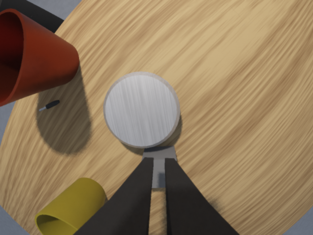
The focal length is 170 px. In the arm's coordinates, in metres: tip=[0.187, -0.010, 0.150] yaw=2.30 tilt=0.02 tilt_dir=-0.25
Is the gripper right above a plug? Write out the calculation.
Plug: pixel (50, 105)
Spot straight below the gripper: (160, 139)
Error right in the image ≈ -0.159 m
Error up in the image ≈ 0.029 m
Image right, in the arm's axes = (cos(yaw), sin(yaw)) = (cos(2.30), sin(2.30)) = (-0.666, 0.746)
Image up, in the arm's axes = (-sin(yaw), cos(yaw)) = (-0.746, -0.666)
Move = error right × image right + error up × image up = -0.159 × (-0.666, 0.746) + 0.029 × (-0.746, -0.666) = (0.084, -0.138) m
New position = tip + move = (0.187, -0.010) + (0.084, -0.138) = (0.271, -0.148) m
Distance to move = √(0.084² + (-0.138)²) = 0.162 m
Lined up (within 0.02 m)? 0.162 ≥ 0.02, so no
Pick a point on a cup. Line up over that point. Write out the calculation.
Cup: pixel (71, 208)
Spot straight below the gripper: (160, 139)
Error right in the image ≈ -0.099 m
Error up in the image ≈ -0.079 m
Image right, in the arm's axes = (cos(yaw), sin(yaw)) = (cos(2.30), sin(2.30)) = (-0.666, 0.746)
Image up, in the arm's axes = (-sin(yaw), cos(yaw)) = (-0.746, -0.666)
Move = error right × image right + error up × image up = -0.099 × (-0.666, 0.746) + (-0.079) × (-0.746, -0.666) = (0.125, -0.021) m
New position = tip + move = (0.187, -0.010) + (0.125, -0.021) = (0.312, -0.031) m
Distance to move = √(0.125² + (-0.021)²) = 0.127 m
Lined up before moving (within 0.02 m)? 0.127 ≥ 0.02, so no
